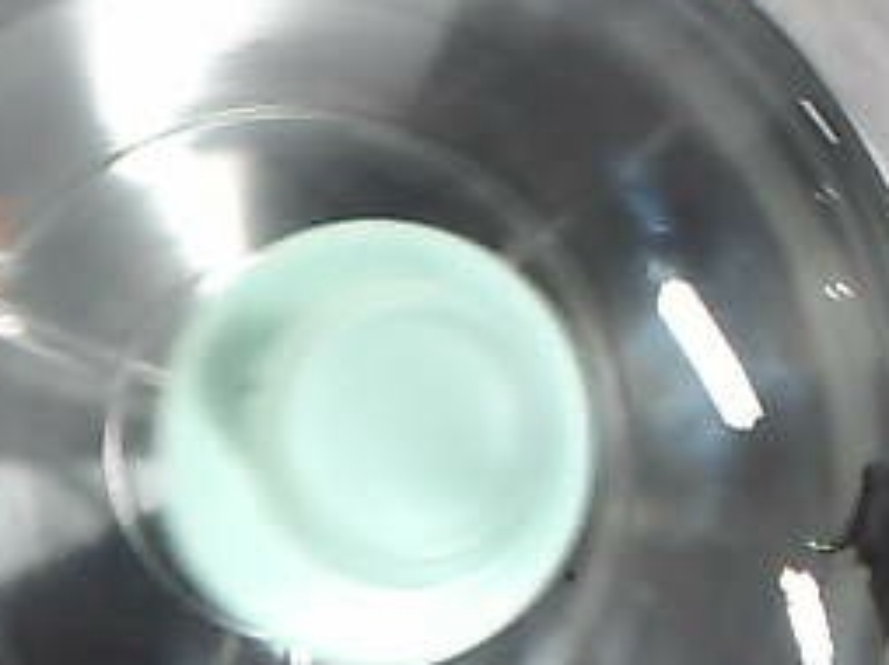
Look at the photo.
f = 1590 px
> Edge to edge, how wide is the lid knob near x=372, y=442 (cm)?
Roughly 4.8 centimetres.
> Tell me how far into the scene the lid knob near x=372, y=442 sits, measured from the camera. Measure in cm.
About 15.4 centimetres.
